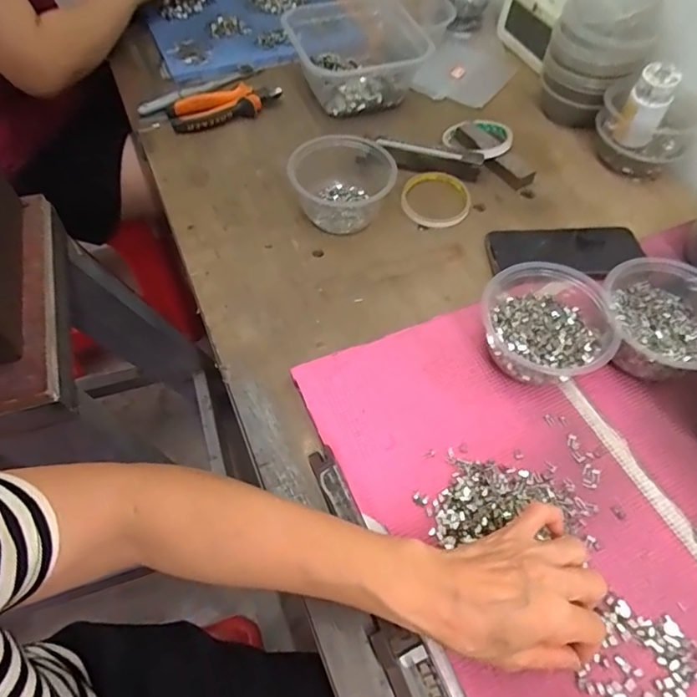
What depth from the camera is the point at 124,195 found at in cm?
89.4

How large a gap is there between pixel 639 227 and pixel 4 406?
2.300 ft

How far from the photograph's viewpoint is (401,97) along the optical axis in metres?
0.70

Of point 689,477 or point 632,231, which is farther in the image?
point 632,231

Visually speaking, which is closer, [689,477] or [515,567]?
[515,567]

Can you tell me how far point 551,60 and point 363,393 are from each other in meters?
0.53

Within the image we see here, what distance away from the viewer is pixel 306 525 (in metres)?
0.34

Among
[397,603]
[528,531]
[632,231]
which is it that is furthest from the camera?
[632,231]

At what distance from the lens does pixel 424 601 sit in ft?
1.02

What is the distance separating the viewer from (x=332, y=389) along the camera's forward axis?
45.8cm

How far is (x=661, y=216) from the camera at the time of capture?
600 mm

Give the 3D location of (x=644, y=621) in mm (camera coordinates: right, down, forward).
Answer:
(212, 195, 365)

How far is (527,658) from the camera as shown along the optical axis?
31.7 centimetres

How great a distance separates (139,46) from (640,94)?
0.63m

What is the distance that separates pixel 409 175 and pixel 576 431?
1.180ft

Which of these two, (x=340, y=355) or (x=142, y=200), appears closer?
(x=340, y=355)

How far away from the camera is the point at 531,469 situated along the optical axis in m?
0.42

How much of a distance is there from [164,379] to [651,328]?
91.6 centimetres

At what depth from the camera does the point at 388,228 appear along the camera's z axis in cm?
58.1

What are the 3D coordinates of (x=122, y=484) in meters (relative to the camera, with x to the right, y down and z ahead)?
(-0.150, 0.090, 0.337)

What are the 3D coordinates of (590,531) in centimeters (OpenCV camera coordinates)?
(18.9, 14.4, 39.9)

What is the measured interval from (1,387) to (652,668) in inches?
23.42

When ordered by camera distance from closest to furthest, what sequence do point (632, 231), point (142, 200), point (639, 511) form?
point (639, 511) < point (632, 231) < point (142, 200)
